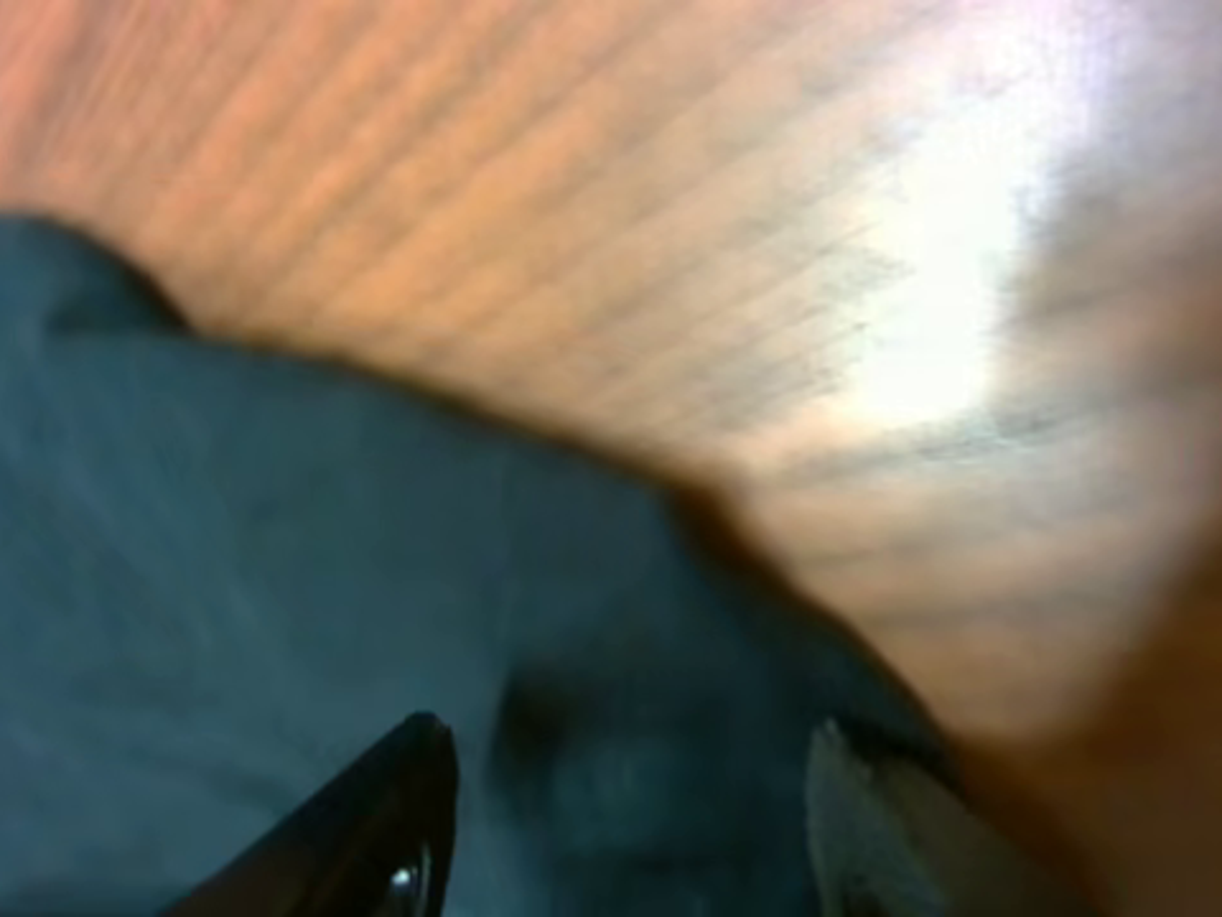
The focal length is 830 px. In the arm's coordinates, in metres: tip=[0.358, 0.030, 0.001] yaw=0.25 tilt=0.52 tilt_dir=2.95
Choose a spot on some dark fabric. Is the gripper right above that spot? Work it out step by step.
Dark fabric: at (194, 556)
Going straight down, the gripper lands at: (674, 711)
Offset right in the picture ~ -0.104 m
Offset up in the picture ~ 0.003 m
Picture right, in the arm's axes = (cos(yaw), sin(yaw)) = (cos(0.25), sin(0.25)) = (0.969, 0.247)
Picture up, in the arm's axes = (-sin(yaw), cos(yaw)) = (-0.247, 0.969)
Move = offset right * picture right + offset up * picture up = -0.104 * (0.969, 0.247) + 0.003 * (-0.247, 0.969) = (-0.102, -0.023) m
Target = tip + move = (0.358, 0.030) + (-0.102, -0.023) = (0.256, 0.007) m
Length of the move = sqrt((-0.102)**2 + (-0.023)**2) = 0.105 m
Lined up (within 0.02 m)? 0.105 >= 0.02, so no
